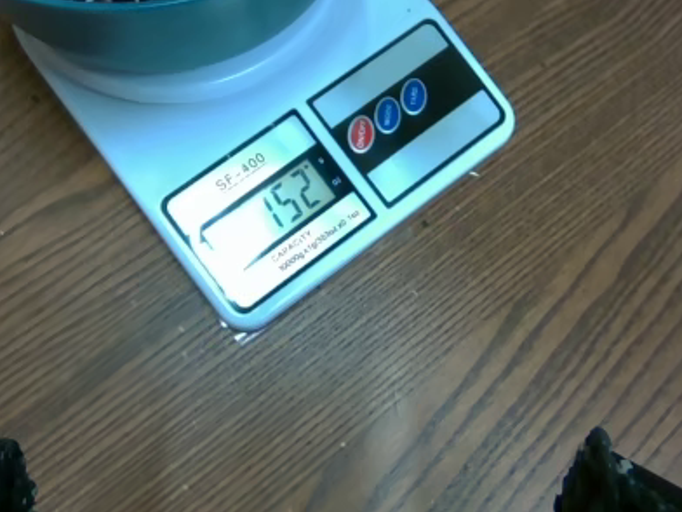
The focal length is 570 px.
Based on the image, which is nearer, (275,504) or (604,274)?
(275,504)

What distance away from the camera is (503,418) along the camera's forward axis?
0.230 meters

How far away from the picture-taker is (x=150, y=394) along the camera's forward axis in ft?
0.719

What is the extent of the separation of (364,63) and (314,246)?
0.267 ft

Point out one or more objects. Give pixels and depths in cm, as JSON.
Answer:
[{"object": "scale", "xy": [446, 133], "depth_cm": 24.2}, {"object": "display", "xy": [282, 211], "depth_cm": 22.5}]

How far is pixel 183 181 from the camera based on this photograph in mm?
221

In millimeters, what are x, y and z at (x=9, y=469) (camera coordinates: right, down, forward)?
(-53, 34, 86)

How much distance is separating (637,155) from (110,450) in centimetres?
26.1

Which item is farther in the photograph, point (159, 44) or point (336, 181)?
point (336, 181)

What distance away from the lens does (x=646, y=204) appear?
260 millimetres

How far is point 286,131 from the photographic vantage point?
0.231 metres

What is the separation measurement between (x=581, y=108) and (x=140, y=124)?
198 millimetres

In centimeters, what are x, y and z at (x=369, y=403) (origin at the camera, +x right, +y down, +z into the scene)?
(1.1, 5.9, 22.7)

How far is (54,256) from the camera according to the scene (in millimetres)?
229

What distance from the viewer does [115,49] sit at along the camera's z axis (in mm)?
177

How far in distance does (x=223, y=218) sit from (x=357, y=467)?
11.1cm

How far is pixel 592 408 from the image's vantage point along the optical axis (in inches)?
9.25

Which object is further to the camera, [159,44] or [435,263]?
[435,263]
